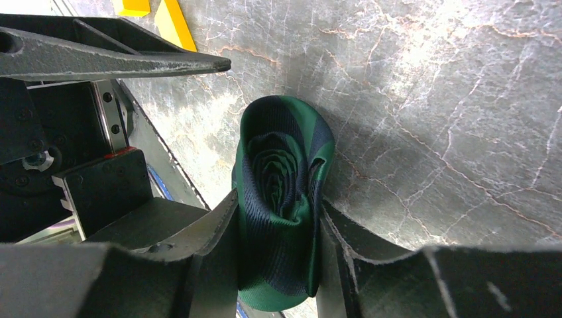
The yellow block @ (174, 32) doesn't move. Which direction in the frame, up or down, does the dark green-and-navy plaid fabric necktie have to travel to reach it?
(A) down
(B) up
(B) up
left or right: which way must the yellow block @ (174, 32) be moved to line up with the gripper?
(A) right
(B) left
(A) right
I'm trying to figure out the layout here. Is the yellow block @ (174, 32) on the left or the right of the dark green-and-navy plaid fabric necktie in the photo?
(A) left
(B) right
(A) left
